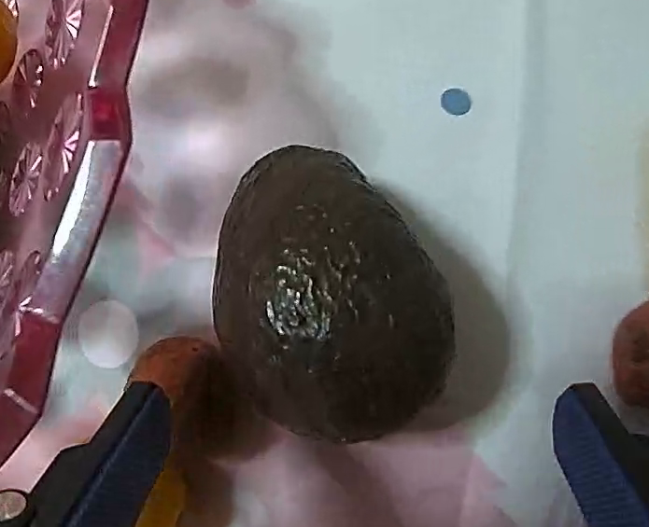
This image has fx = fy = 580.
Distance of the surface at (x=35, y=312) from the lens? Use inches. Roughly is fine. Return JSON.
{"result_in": 4}
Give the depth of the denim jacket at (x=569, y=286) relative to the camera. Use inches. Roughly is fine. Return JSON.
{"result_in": null}
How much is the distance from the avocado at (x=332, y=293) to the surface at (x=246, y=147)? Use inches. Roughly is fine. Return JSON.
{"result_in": 3}
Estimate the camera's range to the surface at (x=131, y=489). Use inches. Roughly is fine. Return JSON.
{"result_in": 4}
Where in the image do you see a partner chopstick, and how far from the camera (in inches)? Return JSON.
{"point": null, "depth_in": null}
